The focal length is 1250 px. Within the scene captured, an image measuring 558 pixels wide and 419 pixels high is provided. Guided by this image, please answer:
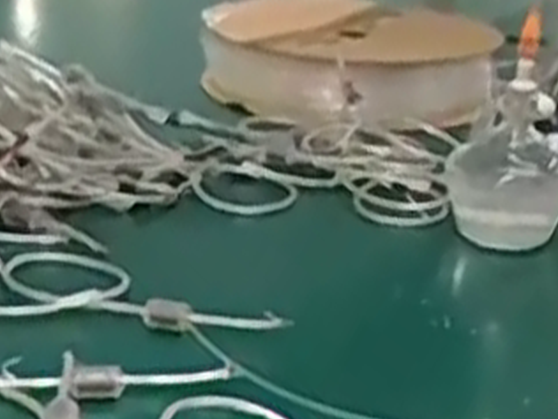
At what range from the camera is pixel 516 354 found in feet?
2.94

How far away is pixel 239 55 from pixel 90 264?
1.366ft

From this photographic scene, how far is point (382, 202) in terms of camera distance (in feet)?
3.04

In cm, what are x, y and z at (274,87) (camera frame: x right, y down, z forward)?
(-0.4, -11.0, 113.6)

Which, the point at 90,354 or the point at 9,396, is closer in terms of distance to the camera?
the point at 9,396

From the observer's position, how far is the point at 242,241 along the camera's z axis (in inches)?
35.64

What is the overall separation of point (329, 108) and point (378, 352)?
27.7 centimetres

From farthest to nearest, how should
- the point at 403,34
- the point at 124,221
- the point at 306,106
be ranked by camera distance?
1. the point at 403,34
2. the point at 306,106
3. the point at 124,221

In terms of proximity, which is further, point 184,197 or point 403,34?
point 403,34

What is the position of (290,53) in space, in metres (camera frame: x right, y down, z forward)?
(0.010, -0.138, 1.114)

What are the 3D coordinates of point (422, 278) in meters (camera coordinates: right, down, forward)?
(0.102, 0.049, 0.884)

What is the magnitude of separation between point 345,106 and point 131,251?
29.4cm

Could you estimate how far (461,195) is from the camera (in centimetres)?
85.5

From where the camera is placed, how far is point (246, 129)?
103.4cm

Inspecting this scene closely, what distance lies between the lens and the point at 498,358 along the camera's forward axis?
89.8 cm

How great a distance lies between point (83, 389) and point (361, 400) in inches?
14.55

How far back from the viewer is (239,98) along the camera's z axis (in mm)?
1183

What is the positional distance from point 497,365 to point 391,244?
4.68 inches

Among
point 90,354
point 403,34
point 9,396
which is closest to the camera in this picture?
point 9,396

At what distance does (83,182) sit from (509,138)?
0.30m

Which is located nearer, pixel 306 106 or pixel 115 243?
pixel 115 243

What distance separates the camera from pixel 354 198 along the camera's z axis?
3.064 ft

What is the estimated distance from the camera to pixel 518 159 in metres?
0.86
